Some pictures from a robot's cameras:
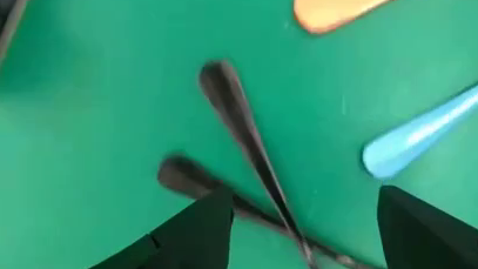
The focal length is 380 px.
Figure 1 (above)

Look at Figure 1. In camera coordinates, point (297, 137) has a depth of 0.18 m.
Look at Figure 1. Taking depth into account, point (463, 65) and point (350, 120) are 0.06 m apart.
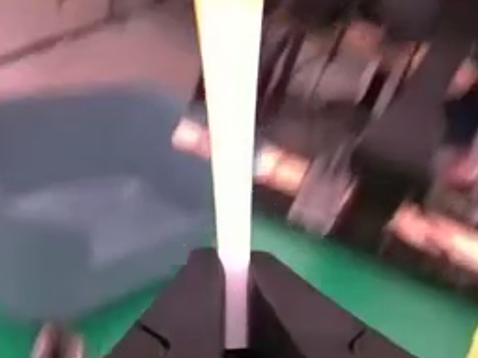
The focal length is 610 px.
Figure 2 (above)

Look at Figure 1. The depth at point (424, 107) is 0.17 m.
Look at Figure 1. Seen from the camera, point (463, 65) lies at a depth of 0.16 m.
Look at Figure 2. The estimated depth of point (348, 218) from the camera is 0.72 m.
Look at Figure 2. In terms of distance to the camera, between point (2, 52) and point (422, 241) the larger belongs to point (2, 52).
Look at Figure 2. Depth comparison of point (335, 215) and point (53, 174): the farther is point (335, 215).
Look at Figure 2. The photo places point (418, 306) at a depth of 0.64 m.
